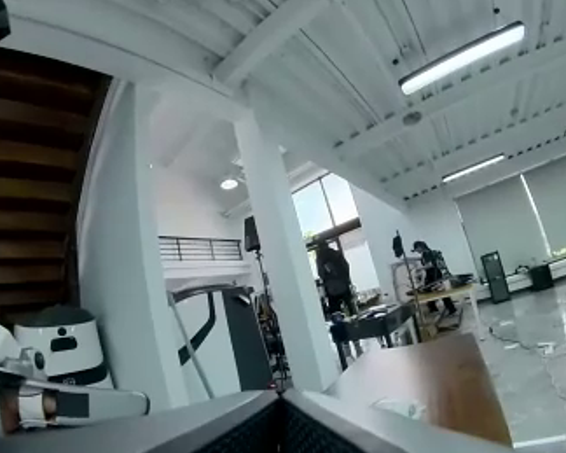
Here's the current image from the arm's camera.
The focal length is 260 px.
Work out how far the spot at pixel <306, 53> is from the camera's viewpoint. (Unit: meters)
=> 2.015m
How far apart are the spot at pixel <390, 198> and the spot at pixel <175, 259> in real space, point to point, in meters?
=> 6.007m
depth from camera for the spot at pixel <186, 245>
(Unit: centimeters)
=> 785.2cm
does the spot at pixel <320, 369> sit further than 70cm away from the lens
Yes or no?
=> yes
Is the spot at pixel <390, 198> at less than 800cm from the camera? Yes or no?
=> yes
